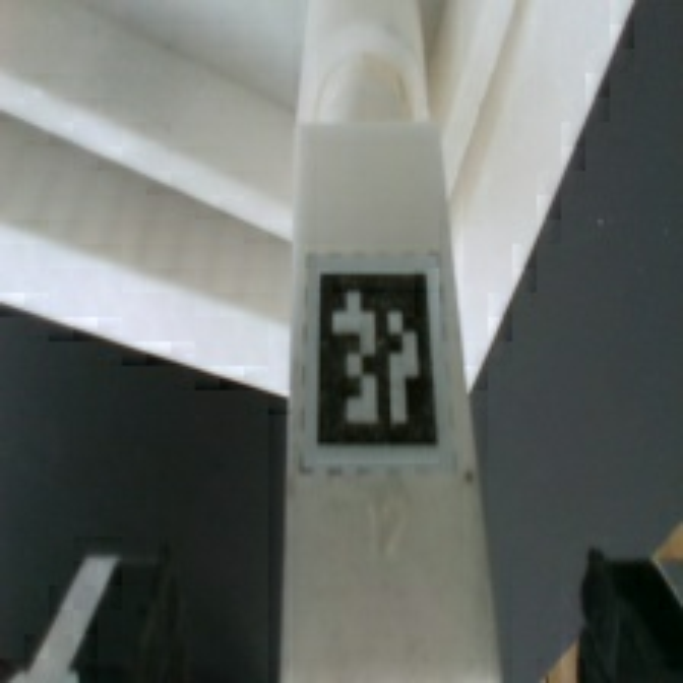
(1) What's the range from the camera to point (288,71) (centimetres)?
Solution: 14.3
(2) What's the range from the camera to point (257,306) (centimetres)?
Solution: 15.3
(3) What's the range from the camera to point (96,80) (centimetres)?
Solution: 12.6
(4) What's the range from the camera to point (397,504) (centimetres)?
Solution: 7.5
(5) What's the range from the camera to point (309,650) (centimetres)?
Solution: 6.9
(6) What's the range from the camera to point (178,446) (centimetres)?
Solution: 23.3
